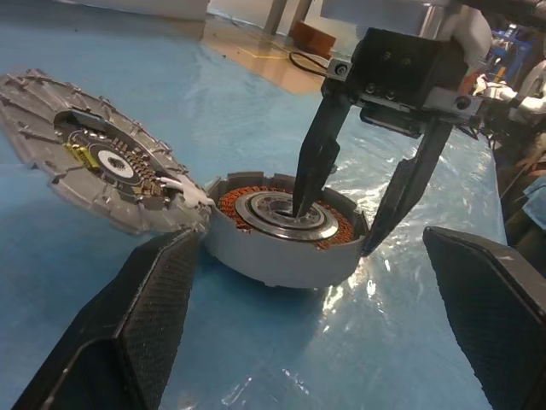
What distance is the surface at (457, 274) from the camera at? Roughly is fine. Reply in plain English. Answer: It's 8 cm away.
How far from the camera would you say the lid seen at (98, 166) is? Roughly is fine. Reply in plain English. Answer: Roughly 14 cm from the viewpoint.
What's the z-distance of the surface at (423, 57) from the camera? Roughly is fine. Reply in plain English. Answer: It's roughly 14 cm from the lens.
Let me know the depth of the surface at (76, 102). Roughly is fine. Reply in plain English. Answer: About 16 cm from the camera.
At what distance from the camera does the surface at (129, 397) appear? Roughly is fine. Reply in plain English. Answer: I'd say 6 cm.
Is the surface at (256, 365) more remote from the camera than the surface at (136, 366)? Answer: yep
